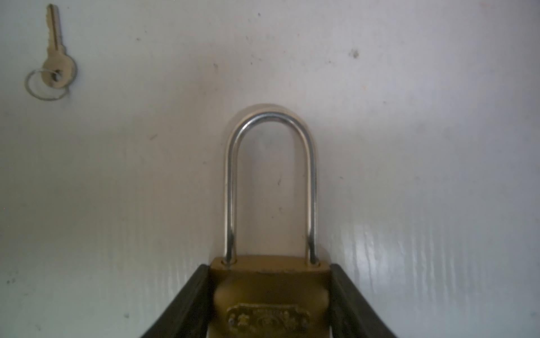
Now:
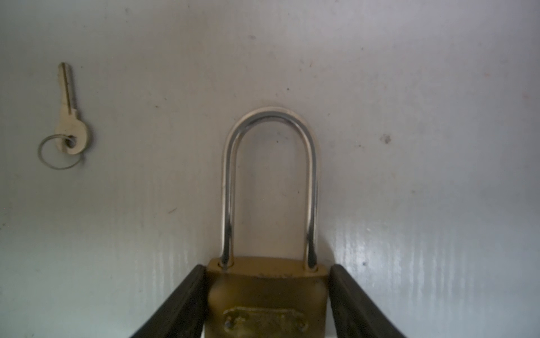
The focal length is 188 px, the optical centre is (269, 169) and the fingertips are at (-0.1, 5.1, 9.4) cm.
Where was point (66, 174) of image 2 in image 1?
[53, 106]
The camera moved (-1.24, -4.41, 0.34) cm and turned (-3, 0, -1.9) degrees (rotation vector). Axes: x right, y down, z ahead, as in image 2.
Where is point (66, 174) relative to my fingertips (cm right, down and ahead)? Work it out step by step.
Match in image 1: (53, 106)
Lens distortion: small
Without the rotation = (53, 106) rotated by (3, 0, 1.9) degrees = (51, 88)
Parallax in y = 88 − 174 = -86 px
Pixels from centre = 88 − 169 = -81 px
Depth = (focal length × move down − pixels from centre × move ahead) / parallax = (188 × (-4.41) − (-81) × 0.34) / (-86) = (-829.08 − (-27.54)) / (-86) = -801.54 / (-86) = 9.3 cm
Right of the camera = (x − centre x) × depth / focal length = (66 − 269) × 9.3 / 188 = -10.0 cm
Down from the camera = (y − centre y) × depth / focal length = (174 − 169) × 9.3 / 188 = 0.2 cm
Offset = (right, down, depth) − fingertips = (-10.0, 0.2, 9.3) − (-0.1, 5.1, 9.4) = (-9.9, -4.9, -0.1) cm
Between the fingers? no
